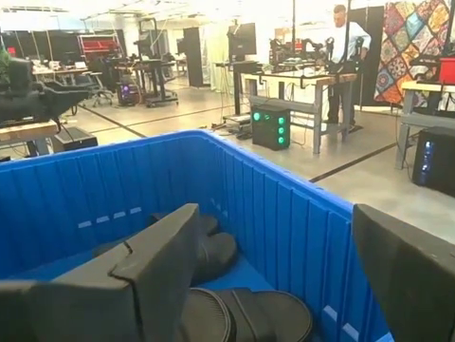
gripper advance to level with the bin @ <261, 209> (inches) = 12.1
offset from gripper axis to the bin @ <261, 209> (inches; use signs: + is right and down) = [0.2, 6.2]
